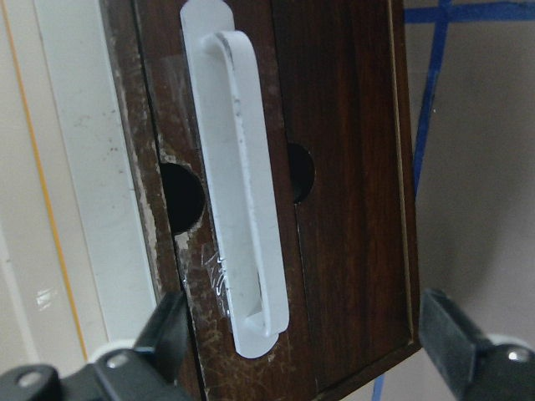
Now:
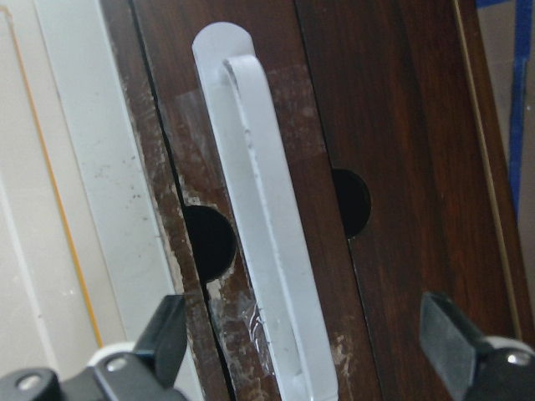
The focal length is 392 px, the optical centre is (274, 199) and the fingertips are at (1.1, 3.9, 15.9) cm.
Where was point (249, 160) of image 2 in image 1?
[234, 127]
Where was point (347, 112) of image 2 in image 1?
[303, 94]
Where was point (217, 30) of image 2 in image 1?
[205, 2]
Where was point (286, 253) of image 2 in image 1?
[260, 209]
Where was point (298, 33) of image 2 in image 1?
[270, 17]
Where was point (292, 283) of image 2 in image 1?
[262, 234]
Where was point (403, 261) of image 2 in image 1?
[334, 225]
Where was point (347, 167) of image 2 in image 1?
[299, 142]
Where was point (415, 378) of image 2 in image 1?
[335, 321]
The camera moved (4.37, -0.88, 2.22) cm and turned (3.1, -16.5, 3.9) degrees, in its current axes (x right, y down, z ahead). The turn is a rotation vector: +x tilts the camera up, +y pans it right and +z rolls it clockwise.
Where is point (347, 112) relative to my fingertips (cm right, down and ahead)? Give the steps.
Match in image 1: (303, 94)
Lens distortion: small
Corrected for the turn = (303, 94) rotated by (-3.1, 16.5, -3.9) degrees = (414, 105)
Disparity in x = 414 − 347 = 67 px
Pixels from centre = 414 − 274 = 140 px
Depth = (focal length × move right − pixels from centre × move ahead) / disparity = (392 × 4.37 − 140 × 2.22) / 67 = (1713.04 − 310.8) / 67 = 1402.24 / 67 = 20.9 cm
Right of the camera = (x − centre x) × depth / focal length = (347 − 274) × 20.9 / 392 = 3.9 cm
Down from the camera = (y − centre y) × depth / focal length = (112 − 199) × 20.9 / 392 = -4.6 cm
From the fingertips = (right, down, depth) − fingertips = (3.9, -4.6, 20.9) − (1.1, 3.9, 15.9) = (2.8, -8.5, 5.0) cm
Between the fingers? no
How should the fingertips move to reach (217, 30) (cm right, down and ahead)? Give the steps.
Match in image 1: (205, 2)
Lens distortion: small
Corrected for the turn = (205, 2) rotated by (-3.1, 16.5, -3.9) degrees = (307, 31)
Disparity in x = 307 − 217 = 90 px
Pixels from centre = 307 − 274 = 33 px
Depth = (focal length × move right − pixels from centre × move ahead) / disparity = (392 × 4.37 − 33 × 2.22) / 90 = (1713.04 − 73.26) / 90 = 1639.78 / 90 = 18.2 cm
Right of the camera = (x − centre x) × depth / focal length = (217 − 274) × 18.2 / 392 = -2.6 cm
Down from the camera = (y − centre y) × depth / focal length = (30 − 199) × 18.2 / 392 = -7.8 cm
From the fingertips = (right, down, depth) − fingertips = (-2.6, -7.8, 18.2) − (1.1, 3.9, 15.9) = (-3.7, -11.7, 2.3) cm
Between the fingers? no
